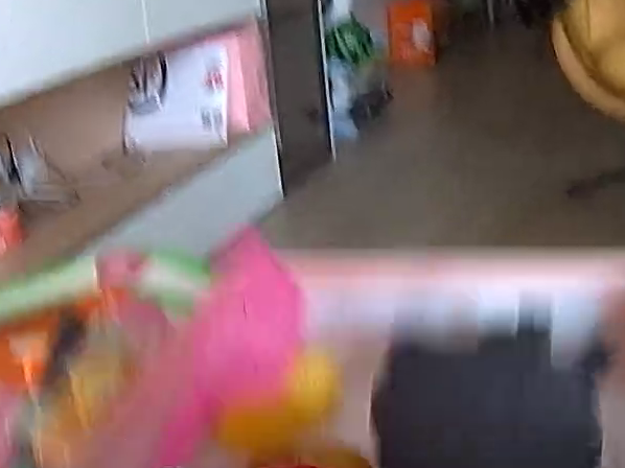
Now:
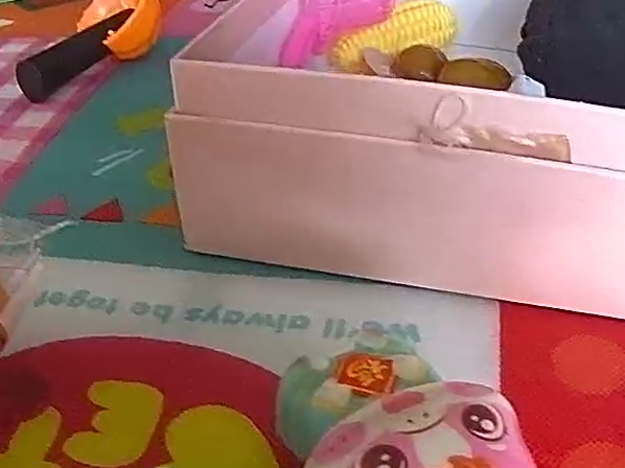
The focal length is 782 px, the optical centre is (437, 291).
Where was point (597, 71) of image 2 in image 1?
[469, 458]
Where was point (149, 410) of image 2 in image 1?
out of view
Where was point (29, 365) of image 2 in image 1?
out of view
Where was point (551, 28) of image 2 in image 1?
[420, 412]
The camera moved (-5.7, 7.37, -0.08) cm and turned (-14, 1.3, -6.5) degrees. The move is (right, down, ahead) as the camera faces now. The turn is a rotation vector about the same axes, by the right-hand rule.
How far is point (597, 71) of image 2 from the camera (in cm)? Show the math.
In image 1: (469, 458)
Lens distortion: too large to triangulate
Depth by eye ≈ 27.7 cm
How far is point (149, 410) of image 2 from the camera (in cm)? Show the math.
In image 1: out of view, so can't triangulate
Depth by eye ≈ 19.8 cm
